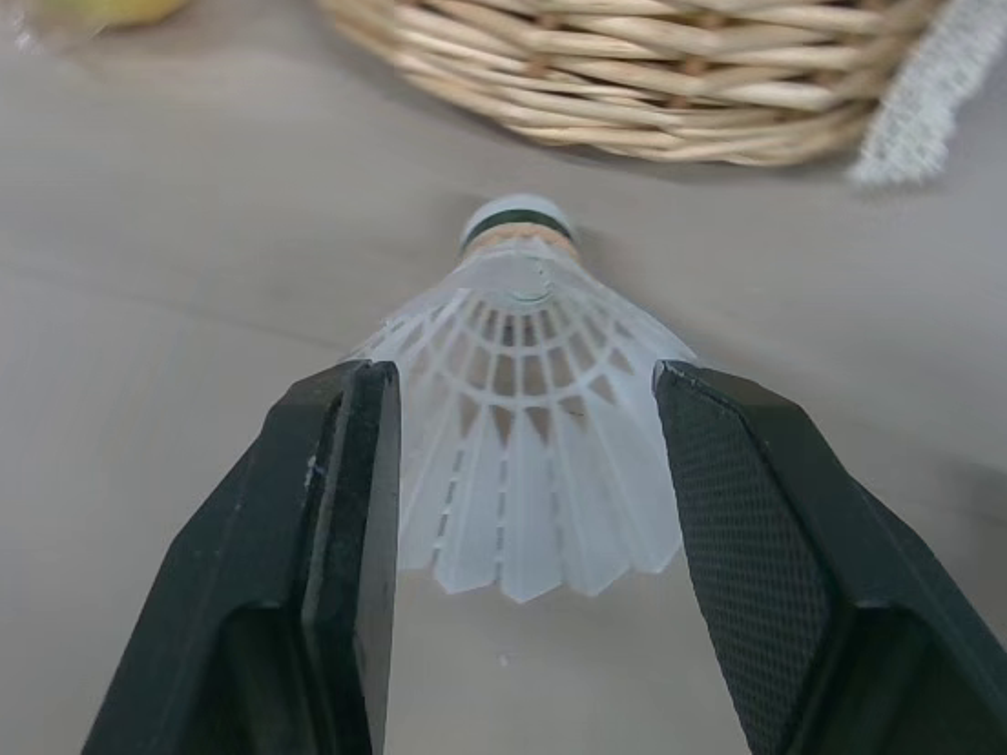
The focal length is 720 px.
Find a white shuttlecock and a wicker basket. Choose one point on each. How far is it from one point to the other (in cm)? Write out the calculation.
White shuttlecock: pixel (535, 480), depth: about 14.2 cm
Wicker basket: pixel (674, 20), depth: about 16.4 cm
Offset in the image plane: about 10.6 cm
Depth offset = 16.4 - 14.2 = 2.2 cm
Distance = sqrt(offset in the image plane^2 + depth offset^2) = sqrt(10.6^2 + 2.2^2) = 10.8 cm
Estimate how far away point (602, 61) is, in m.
0.17
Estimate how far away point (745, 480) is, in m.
0.07
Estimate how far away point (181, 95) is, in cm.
20.2
